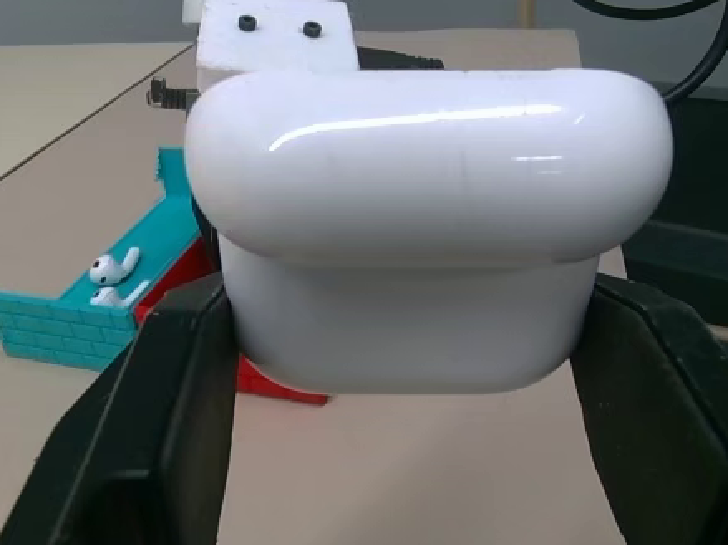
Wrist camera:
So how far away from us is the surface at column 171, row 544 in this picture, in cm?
6.3
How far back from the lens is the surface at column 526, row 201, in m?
0.068
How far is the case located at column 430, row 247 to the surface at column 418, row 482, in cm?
14.7
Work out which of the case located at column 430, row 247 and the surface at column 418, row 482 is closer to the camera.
case located at column 430, row 247
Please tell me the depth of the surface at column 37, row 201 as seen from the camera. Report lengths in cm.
38.0
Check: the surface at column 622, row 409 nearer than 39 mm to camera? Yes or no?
No
